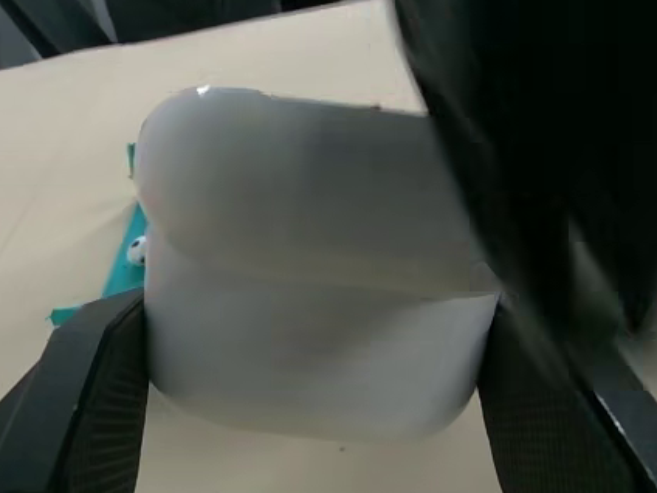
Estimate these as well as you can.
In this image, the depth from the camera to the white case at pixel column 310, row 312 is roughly 0.080 m.
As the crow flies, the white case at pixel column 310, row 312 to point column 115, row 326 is 0.025 m.
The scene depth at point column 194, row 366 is 0.084 m.
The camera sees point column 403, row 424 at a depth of 0.087 m.
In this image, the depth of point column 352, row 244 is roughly 0.068 m.
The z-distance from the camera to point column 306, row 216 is 0.067 m.
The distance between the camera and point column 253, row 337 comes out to 0.082 m.
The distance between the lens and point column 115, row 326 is 0.075 m.
